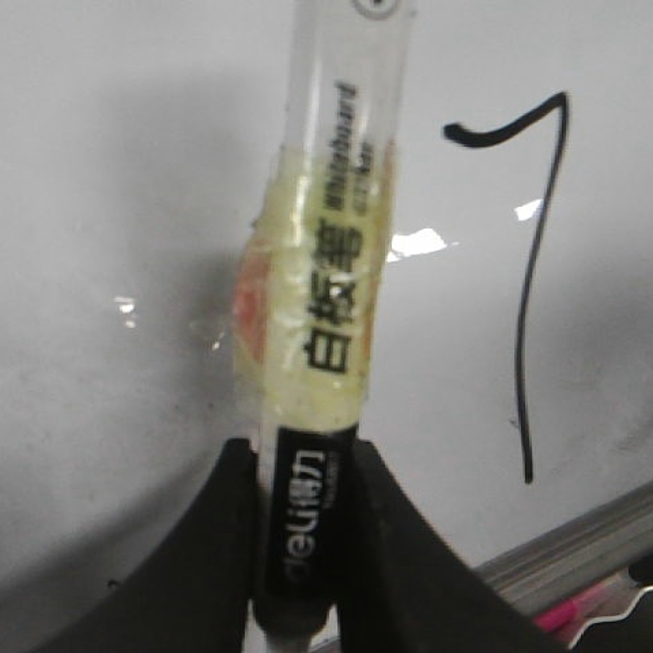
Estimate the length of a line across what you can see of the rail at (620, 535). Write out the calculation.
Actual size ≈ 1.8 cm
Opposite edges: (606, 505), (632, 559)
Size in the image = √((632 - 606)² + (559 - 505)²) = 60 px
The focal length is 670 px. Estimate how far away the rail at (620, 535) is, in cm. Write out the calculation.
Depth = focal length × actual size / size in the image = 670 × 1.8 / 60 = 20.1 cm
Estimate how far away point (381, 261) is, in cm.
8.9
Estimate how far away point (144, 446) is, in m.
0.135
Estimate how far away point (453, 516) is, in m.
0.174
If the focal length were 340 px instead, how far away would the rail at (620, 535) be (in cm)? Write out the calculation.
Depth = focal length × actual size / size in the image = 340 × 1.8 / 60 = 10.2 cm
